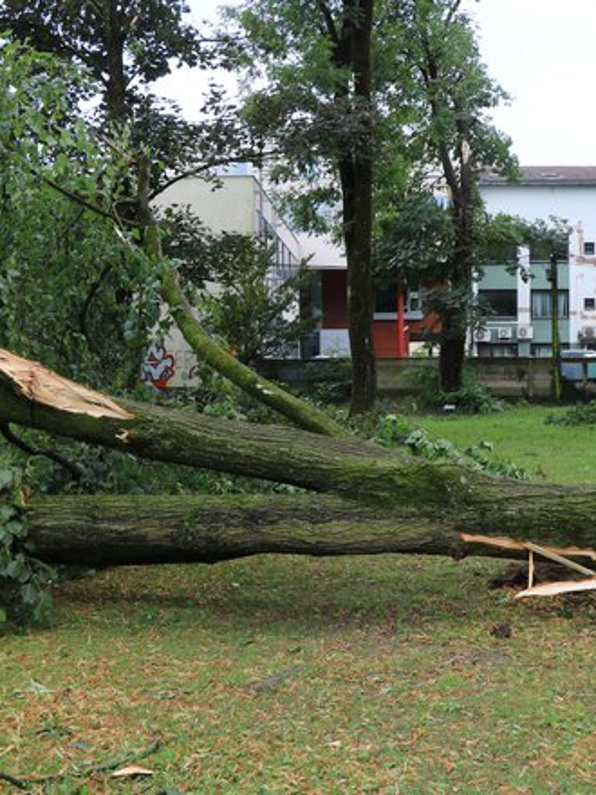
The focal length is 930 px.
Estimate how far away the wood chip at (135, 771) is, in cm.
290.8
